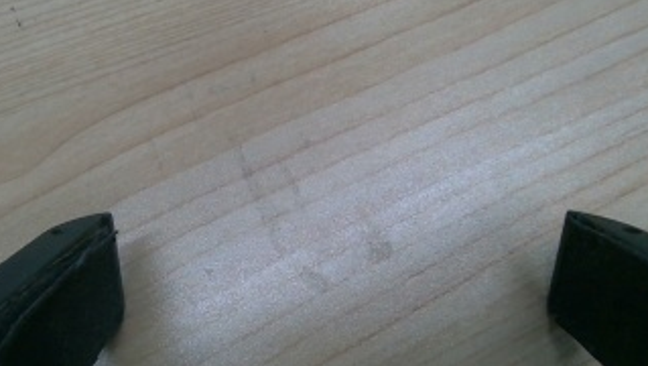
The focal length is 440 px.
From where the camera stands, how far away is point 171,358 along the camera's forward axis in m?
0.094

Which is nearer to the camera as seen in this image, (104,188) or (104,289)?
(104,289)

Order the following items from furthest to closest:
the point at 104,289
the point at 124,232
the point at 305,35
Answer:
the point at 305,35
the point at 124,232
the point at 104,289

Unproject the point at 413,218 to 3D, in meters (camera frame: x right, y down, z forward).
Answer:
(0.021, 0.009, 0.108)

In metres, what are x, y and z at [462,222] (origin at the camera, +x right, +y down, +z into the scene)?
(0.033, 0.010, 0.108)

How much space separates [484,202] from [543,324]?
0.030 meters

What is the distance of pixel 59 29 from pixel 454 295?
127mm

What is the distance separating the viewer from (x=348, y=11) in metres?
0.128

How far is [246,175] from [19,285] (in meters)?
0.059

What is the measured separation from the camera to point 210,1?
0.127m

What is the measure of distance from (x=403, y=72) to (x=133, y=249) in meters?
0.083

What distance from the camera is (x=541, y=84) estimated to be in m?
0.123

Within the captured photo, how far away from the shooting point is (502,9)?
5.14 inches

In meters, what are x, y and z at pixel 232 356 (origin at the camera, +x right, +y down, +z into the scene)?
(-0.020, 0.039, 0.095)

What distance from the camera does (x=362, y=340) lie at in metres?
0.097

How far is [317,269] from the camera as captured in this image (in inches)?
4.03

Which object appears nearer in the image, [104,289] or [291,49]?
[104,289]

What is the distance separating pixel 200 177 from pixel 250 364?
0.151 ft

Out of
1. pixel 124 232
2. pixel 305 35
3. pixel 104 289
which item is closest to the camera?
pixel 104 289

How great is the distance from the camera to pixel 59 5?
0.123 m

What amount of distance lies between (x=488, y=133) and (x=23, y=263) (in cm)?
10.6

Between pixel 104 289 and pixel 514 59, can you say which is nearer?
pixel 104 289

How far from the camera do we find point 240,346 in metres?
0.096
